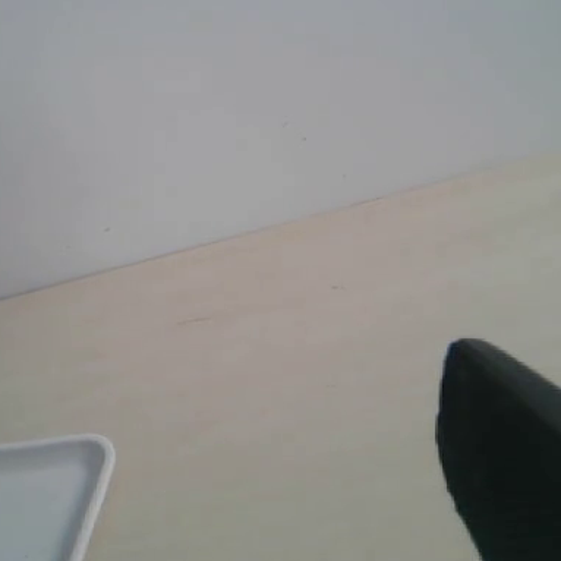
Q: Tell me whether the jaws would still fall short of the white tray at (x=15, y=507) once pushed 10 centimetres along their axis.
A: Yes.
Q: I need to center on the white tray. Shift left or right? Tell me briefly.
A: Going by the photo, left.
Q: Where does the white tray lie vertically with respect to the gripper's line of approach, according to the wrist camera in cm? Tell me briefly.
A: Just 26.6 centimetres down.
